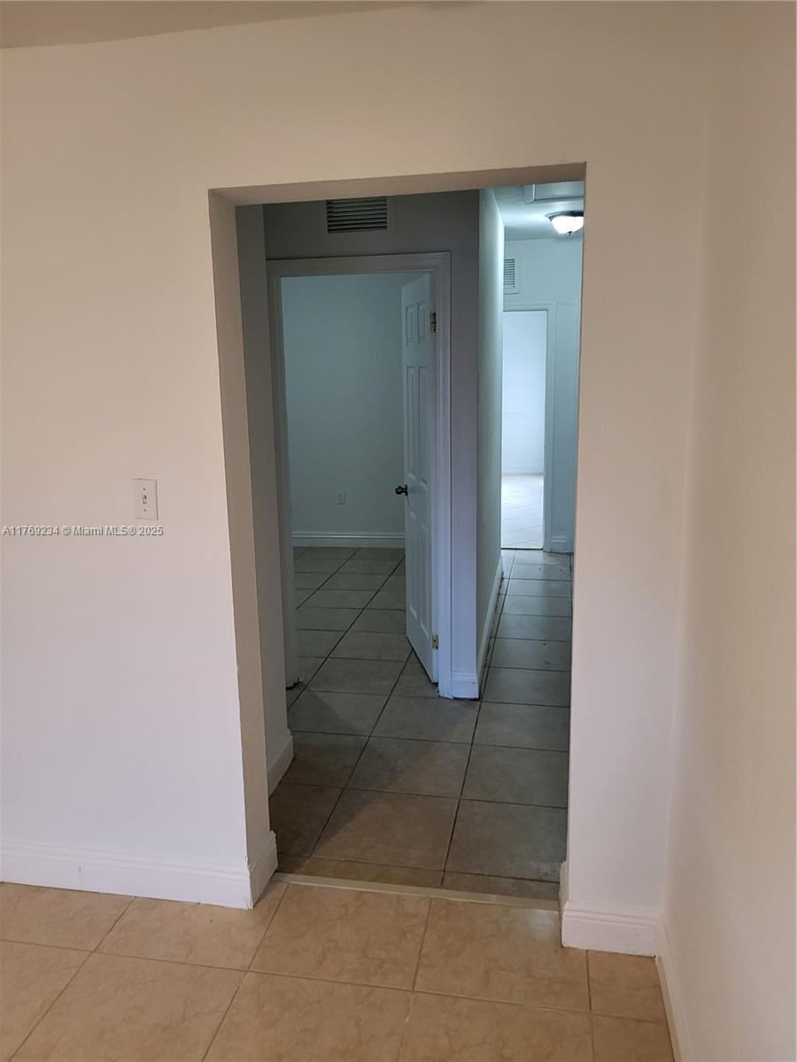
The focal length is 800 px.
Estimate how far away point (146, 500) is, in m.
2.226
